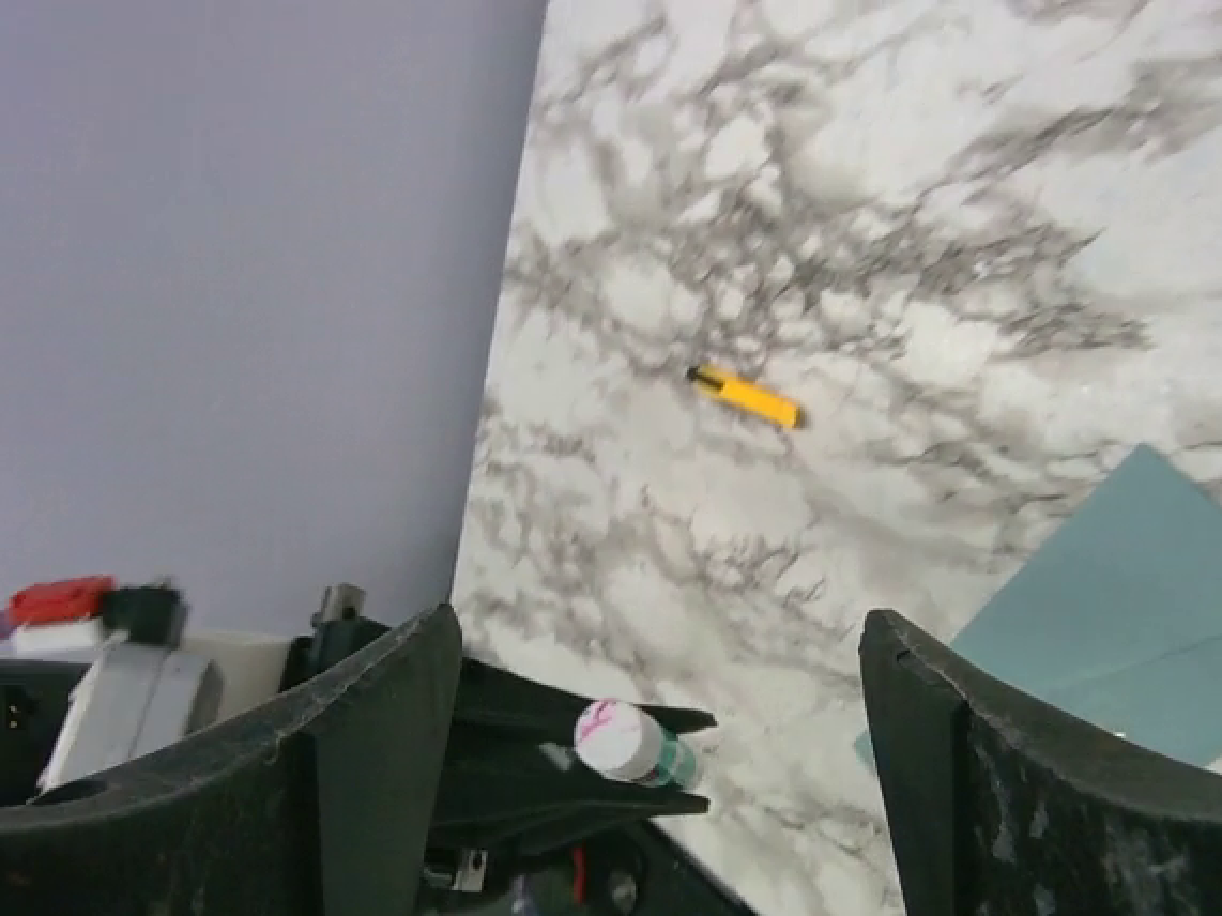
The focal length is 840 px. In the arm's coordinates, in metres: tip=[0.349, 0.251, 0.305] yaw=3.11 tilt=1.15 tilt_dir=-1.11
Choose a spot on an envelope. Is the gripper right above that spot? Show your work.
Envelope: at (1158, 621)
Going straight down, the gripper lands at: (1191, 591)
Error right in the image ≈ -0.014 m
Error up in the image ≈ -0.012 m
Image right, in the arm's axes = (cos(yaw), sin(yaw)) = (cos(3.11), sin(3.11)) = (-1.000, 0.032)
Image up, in the arm's axes = (-sin(yaw), cos(yaw)) = (-0.032, -1.000)
Move = error right × image right + error up × image up = -0.014 × (-1.000, 0.032) + (-0.012) × (-0.032, -1.000) = (0.014, 0.012) m
New position = tip + move = (0.349, 0.251) + (0.014, 0.012) = (0.363, 0.263) m
Distance to move = √(0.014² + 0.012²) = 0.018 m
Lined up (within 0.02 m)? 0.018 < 0.02, so yes
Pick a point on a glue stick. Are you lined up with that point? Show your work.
Glue stick: at (621, 739)
Going straight down, the gripper lands at: (1191, 591)
Error right in the image ≈ -0.080 m
Error up in the image ≈ -0.037 m
Image right, in the arm's axes = (cos(yaw), sin(yaw)) = (cos(3.11), sin(3.11)) = (-1.000, 0.032)
Image up, in the arm's axes = (-sin(yaw), cos(yaw)) = (-0.032, -1.000)
Move = error right × image right + error up × image up = -0.080 × (-1.000, 0.032) + (-0.037) × (-0.032, -1.000) = (0.081, 0.034) m
New position = tip + move = (0.349, 0.251) + (0.081, 0.034) = (0.430, 0.285) m
Distance to move = √(0.081² + 0.034²) = 0.088 m
Lined up (within 0.02 m)? 0.088 ≥ 0.02, so no
